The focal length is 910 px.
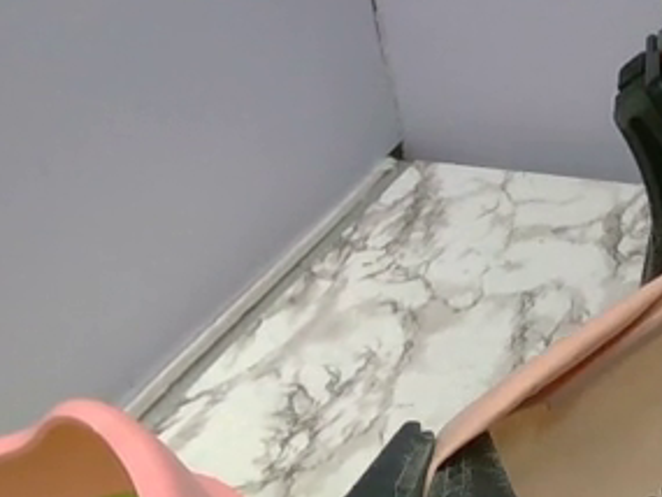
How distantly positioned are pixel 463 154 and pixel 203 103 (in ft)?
0.994

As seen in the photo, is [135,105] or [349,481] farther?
[135,105]

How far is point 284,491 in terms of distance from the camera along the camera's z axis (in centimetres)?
54.0

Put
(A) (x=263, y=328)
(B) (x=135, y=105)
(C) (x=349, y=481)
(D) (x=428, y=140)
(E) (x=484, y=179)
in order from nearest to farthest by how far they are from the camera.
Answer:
(C) (x=349, y=481), (B) (x=135, y=105), (A) (x=263, y=328), (E) (x=484, y=179), (D) (x=428, y=140)

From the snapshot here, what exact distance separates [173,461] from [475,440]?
0.893ft

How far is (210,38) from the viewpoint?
0.688m

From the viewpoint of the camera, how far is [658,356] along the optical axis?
162mm

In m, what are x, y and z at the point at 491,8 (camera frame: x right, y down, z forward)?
(0.140, -0.207, 0.796)

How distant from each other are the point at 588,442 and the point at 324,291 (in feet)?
1.842

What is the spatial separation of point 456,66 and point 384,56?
0.241 ft

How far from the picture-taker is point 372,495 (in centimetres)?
10.7

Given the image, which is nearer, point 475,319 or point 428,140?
point 475,319

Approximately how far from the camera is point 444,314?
653mm

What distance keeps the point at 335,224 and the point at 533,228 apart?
0.174m

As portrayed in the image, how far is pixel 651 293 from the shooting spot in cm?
15.3

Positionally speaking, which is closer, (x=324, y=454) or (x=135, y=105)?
(x=324, y=454)

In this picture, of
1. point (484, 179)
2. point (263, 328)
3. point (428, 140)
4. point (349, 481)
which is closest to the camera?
point (349, 481)

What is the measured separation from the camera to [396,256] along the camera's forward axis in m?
0.736

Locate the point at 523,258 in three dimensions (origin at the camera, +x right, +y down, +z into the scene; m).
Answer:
(0.149, 0.008, 0.694)

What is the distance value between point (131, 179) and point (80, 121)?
0.184ft

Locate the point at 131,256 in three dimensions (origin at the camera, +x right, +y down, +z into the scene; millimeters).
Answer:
(-132, 7, 648)

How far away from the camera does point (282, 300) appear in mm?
715

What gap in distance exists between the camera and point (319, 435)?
1.888 feet
